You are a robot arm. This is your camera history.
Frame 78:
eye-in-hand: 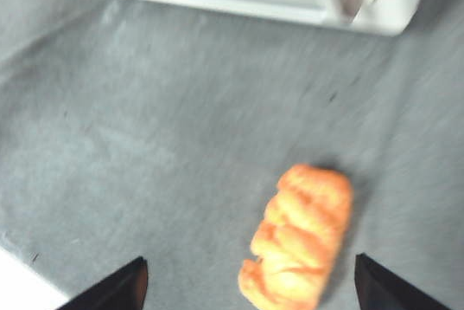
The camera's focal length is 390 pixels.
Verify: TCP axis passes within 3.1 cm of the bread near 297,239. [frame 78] nope
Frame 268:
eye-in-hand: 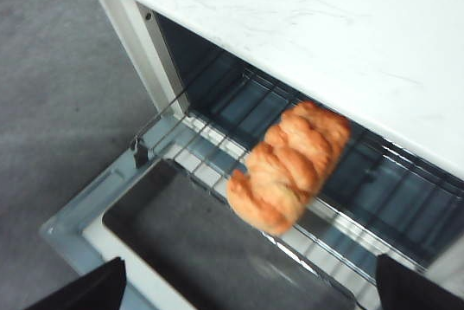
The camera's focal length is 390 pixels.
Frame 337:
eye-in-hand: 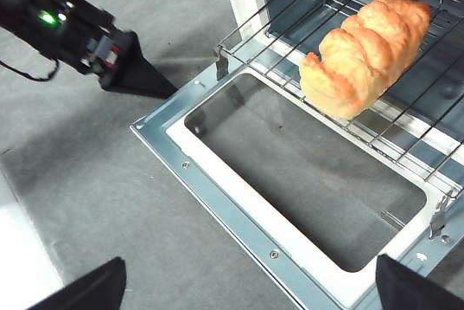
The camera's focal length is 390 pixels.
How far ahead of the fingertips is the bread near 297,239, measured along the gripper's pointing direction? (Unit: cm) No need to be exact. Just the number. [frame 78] 13
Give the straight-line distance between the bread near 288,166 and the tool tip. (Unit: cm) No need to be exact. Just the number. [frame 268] 15
